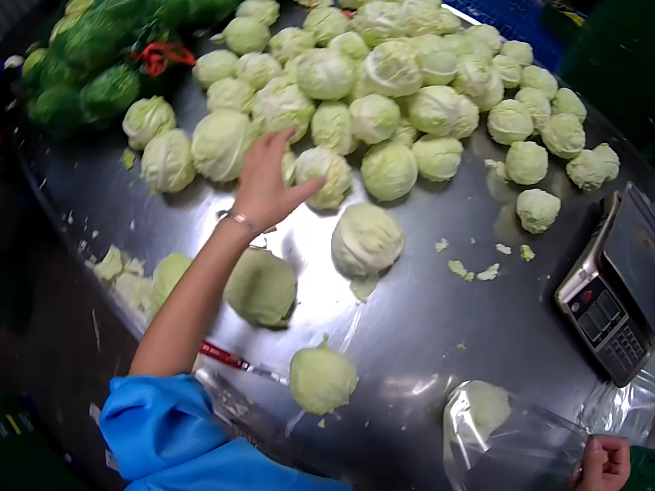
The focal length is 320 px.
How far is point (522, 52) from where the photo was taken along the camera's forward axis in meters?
0.61

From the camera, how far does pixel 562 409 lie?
0.47 m

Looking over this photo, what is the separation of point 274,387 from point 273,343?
0.08 meters

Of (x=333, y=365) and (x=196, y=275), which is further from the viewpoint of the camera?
(x=333, y=365)

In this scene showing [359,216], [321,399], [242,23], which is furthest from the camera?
[242,23]

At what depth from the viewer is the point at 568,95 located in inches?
22.90

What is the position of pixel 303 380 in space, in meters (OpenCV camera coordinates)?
(-0.035, 0.189, 0.420)

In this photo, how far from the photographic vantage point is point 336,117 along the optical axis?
50.6 centimetres

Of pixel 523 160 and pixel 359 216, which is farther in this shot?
pixel 523 160

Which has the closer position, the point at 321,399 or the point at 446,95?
the point at 321,399

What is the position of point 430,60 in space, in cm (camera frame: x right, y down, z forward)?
(18.1, -32.4, 47.8)

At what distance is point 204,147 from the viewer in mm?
480

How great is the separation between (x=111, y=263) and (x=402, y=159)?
56.5cm

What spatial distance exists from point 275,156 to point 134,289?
394 mm

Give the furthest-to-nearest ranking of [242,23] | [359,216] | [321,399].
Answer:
[242,23]
[359,216]
[321,399]

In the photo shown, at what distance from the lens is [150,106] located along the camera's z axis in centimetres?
50.4

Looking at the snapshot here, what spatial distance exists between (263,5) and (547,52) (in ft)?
6.82

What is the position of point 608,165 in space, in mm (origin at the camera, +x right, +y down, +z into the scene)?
(683, -180, 543)

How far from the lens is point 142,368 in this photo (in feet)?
0.85

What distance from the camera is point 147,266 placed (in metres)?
0.54

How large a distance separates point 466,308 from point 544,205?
0.799 feet

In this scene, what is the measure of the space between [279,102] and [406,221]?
0.31m

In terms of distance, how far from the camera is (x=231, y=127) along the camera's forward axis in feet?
1.58
